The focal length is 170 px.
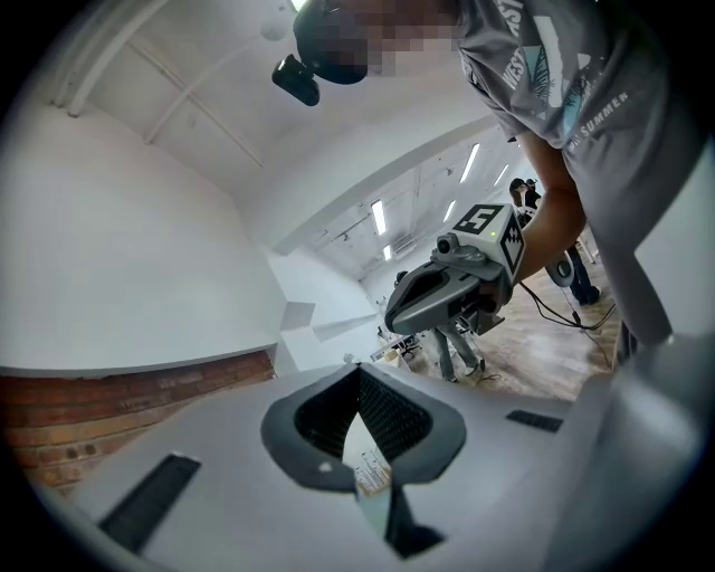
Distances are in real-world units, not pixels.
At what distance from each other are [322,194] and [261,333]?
3.616 ft

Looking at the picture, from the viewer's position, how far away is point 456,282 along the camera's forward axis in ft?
0.551

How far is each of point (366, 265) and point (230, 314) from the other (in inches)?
185.79

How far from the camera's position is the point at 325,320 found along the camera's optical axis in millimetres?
1817

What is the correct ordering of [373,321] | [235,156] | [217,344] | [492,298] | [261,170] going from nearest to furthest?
[492,298], [217,344], [235,156], [261,170], [373,321]

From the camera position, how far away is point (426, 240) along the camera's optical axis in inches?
209.98

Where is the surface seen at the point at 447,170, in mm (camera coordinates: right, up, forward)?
(1877, 2382, 2915)

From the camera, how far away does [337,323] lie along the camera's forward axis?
7.226 ft

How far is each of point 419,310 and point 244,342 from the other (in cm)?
96.3

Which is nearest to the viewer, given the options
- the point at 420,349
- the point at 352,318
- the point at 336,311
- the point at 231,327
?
the point at 231,327

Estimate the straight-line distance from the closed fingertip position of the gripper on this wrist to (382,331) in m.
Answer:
4.585

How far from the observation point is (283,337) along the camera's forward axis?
1.013 meters

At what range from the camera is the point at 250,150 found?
1.237 meters

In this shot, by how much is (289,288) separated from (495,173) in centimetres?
668.1

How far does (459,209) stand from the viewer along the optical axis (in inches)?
194.33

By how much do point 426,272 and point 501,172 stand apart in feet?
23.015

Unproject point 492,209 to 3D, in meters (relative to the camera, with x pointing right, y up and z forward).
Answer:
(0.161, 0.089, 0.162)

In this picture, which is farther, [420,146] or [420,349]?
[420,349]

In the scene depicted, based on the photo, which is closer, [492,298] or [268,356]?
[492,298]

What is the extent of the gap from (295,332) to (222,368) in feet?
1.821

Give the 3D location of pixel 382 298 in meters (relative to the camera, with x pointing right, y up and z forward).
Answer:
(0.801, -0.498, 5.431)

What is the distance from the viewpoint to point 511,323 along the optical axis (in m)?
2.002

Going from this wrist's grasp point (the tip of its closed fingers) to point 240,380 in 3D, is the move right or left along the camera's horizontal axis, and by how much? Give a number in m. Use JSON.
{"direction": "left", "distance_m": 0.643}

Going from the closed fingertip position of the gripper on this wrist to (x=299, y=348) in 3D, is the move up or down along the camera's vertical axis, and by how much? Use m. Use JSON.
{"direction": "down", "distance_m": 0.397}

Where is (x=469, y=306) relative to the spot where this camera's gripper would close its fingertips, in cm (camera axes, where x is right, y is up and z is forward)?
(12.0, 2.7, 6.2)

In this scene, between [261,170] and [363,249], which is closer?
[261,170]

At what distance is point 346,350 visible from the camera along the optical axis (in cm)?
220.8
